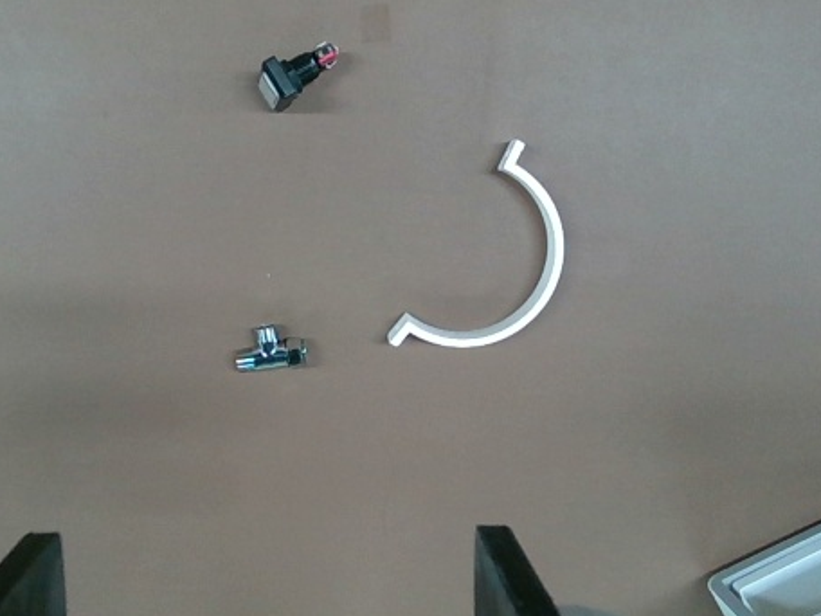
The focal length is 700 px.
<question>How far am I from the metal fitting at (272, 353), measured at the fingertips? [inches] Digits only.</question>
<answer>16.8</answer>
<question>Along the gripper's pointing direction, would the white curved strip lie beyond a 30 inches advance? (Y/N)</question>
<answer>N</answer>
<question>How big is the sideways gap from the hand to the white curved strip, and which way? [inches] Digits only. Use signs: + is right.</question>
<answer>+3.4</answer>
